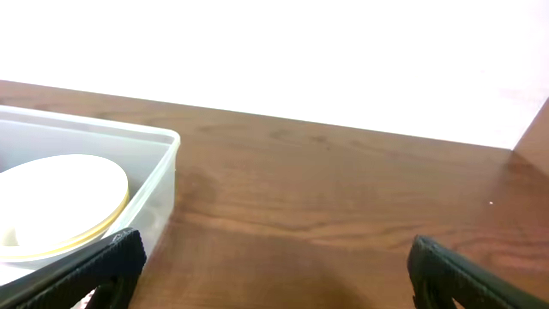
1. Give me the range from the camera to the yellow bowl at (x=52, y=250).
About 201 millimetres
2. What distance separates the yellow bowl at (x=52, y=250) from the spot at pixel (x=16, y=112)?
About 188 millimetres
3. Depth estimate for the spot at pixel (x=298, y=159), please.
About 479 millimetres
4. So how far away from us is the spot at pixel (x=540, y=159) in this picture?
About 566 millimetres
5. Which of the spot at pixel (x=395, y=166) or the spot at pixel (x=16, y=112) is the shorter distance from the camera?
The spot at pixel (x=16, y=112)
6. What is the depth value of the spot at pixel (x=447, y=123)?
About 594 millimetres
